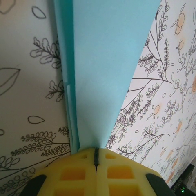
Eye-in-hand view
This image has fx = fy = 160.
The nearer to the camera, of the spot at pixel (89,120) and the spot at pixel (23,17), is the spot at pixel (23,17).
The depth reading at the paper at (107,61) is 6.9 centimeters.
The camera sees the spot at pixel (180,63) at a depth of 13.7 centimeters.
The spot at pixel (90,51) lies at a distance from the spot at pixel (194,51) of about 13.3 centimeters.
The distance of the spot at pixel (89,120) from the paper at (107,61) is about 2.9 centimeters.
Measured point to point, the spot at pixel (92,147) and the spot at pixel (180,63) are 10.5 centimeters apart.
